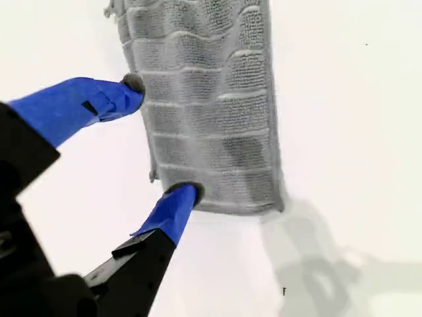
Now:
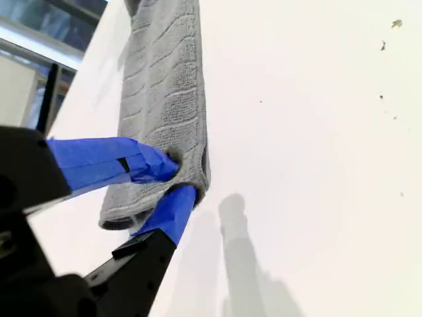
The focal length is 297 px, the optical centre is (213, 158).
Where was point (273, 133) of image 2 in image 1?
[386, 77]
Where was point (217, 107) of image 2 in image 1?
[306, 58]
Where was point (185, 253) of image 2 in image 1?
[311, 213]
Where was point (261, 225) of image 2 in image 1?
[394, 170]
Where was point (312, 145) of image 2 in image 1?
out of view
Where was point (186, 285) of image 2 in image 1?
[322, 239]
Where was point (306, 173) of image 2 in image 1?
out of view
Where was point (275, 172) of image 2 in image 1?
[398, 116]
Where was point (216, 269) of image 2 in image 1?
[352, 218]
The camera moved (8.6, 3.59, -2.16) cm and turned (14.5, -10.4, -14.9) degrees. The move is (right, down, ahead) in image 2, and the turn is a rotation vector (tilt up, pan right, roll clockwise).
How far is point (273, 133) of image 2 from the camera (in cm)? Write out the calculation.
In image 1: (386, 77)
Lens distortion: small
With the camera's turn undone = (386, 77) rotated by (-14.5, 10.4, 14.9) degrees = (471, 208)
Disparity in x = 471 - 273 = 198 px
Pixels from centre = 471 - 213 = 258 px
Depth = (focal length * move right - pixels from centre * move ahead) / disparity = (297 * 8.6 - 258 * (-2.16)) / 198 = (2554.2 - (-557.28)) / 198 = 3111.48 / 198 = 15.7 cm
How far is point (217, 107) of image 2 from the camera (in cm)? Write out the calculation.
In image 1: (306, 58)
Lens distortion: small
With the camera's turn undone = (306, 58) rotated by (-14.5, 10.4, 14.9) degrees = (378, 166)
Disparity in x = 378 - 217 = 161 px
Pixels from centre = 378 - 213 = 165 px
Depth = (focal length * move right - pixels from centre * move ahead) / disparity = (297 * 8.6 - 165 * (-2.16)) / 161 = (2554.2 - (-356.4)) / 161 = 2910.6 / 161 = 18.1 cm
